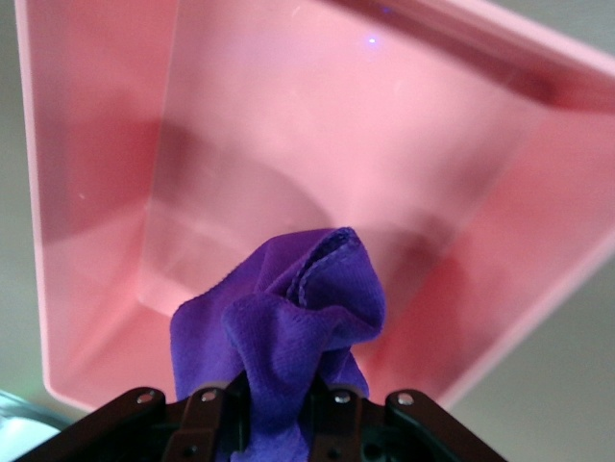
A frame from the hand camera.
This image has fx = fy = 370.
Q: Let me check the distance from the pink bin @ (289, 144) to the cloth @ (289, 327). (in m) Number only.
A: 0.144
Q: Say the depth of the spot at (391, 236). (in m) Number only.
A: 0.267
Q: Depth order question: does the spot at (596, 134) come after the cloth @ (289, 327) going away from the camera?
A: yes
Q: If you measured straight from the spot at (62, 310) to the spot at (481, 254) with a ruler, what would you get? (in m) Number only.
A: 0.269
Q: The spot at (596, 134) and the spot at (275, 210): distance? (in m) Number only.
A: 0.189
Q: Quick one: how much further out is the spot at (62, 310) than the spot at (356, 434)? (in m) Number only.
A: 0.145
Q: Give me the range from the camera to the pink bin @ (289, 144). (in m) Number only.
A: 0.244
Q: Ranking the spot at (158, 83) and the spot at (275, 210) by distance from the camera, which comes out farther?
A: spot at (275, 210)
